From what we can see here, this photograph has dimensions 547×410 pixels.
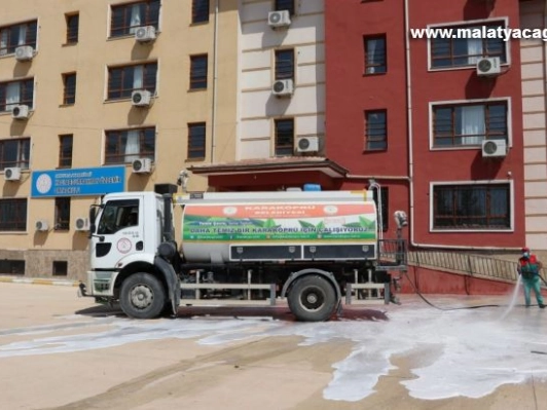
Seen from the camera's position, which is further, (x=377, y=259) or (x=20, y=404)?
(x=377, y=259)

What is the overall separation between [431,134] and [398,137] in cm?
122

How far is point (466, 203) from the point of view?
2106 cm

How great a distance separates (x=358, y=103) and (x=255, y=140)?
4706 mm

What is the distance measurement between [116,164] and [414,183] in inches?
533

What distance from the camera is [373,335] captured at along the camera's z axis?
35.5ft

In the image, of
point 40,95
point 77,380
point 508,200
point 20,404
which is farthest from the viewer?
point 40,95

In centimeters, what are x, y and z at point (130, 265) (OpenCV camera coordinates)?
(-335, 142, 1306)

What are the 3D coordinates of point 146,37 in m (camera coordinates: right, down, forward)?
(-5.80, -7.65, 25.52)

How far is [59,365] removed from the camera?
790cm

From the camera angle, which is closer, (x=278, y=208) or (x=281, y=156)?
(x=278, y=208)

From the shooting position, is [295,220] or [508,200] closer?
[295,220]

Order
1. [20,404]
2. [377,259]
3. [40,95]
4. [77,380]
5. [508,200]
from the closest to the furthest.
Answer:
[20,404], [77,380], [377,259], [508,200], [40,95]

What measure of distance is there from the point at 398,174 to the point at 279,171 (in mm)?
4747

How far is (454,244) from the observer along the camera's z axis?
68.0ft

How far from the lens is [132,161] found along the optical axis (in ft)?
84.6

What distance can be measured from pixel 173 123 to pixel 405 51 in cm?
1039

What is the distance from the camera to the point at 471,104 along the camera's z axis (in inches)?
838

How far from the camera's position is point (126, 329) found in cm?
1147

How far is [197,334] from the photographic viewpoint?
1087 centimetres

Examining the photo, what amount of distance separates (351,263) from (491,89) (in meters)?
11.8

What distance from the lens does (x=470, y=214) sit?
2097cm

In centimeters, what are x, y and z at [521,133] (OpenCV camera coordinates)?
(905, -263, 2065)
